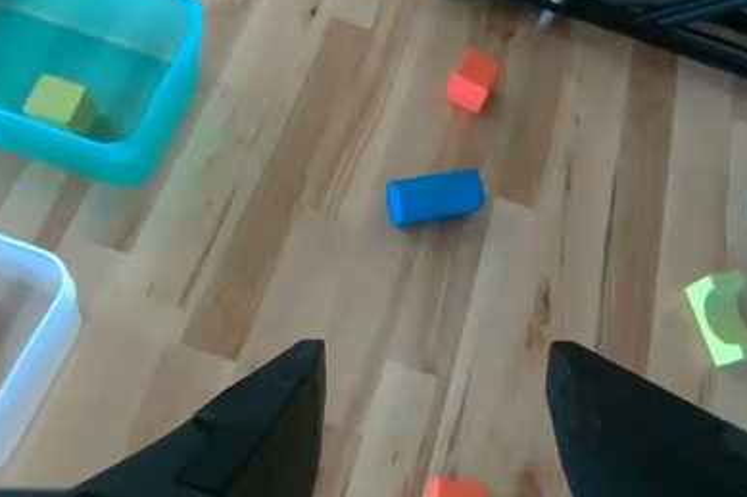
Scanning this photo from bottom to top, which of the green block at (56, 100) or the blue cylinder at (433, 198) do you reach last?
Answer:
The green block.
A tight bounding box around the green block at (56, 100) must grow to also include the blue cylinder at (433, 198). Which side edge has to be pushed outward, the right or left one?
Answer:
Right.
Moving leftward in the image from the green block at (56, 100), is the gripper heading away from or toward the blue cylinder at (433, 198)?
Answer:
Away from.
